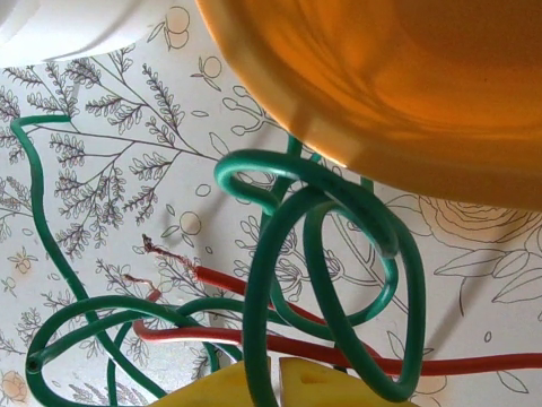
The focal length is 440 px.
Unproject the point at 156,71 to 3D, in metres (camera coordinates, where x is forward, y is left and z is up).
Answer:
(0.154, 0.040, 0.046)

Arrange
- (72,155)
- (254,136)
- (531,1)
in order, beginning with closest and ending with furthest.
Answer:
(531,1) < (254,136) < (72,155)

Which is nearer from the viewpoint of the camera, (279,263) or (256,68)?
(256,68)

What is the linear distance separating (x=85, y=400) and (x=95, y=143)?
120 millimetres

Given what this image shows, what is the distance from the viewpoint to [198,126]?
5.97 inches

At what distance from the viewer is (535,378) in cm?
12.4

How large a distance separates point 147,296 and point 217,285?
0.037 meters

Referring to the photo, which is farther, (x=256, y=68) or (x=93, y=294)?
(x=93, y=294)

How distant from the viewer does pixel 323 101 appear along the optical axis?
0.233 feet

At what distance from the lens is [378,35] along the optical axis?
11.5 centimetres

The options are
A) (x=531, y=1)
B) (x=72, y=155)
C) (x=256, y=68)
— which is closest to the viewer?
(x=256, y=68)

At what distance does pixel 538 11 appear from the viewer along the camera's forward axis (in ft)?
0.348

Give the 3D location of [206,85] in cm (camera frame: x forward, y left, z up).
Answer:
(14.8, 2.2, 3.9)

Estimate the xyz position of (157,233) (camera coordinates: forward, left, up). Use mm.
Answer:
(167, 43, -11)

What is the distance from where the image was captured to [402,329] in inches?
5.38

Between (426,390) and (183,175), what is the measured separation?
0.108m

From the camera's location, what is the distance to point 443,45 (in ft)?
0.377

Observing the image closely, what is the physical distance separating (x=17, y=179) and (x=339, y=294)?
147mm

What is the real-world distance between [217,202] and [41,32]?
7.2 cm

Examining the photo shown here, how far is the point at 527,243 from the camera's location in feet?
0.391

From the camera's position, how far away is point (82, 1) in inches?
4.40

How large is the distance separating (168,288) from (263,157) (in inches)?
4.56
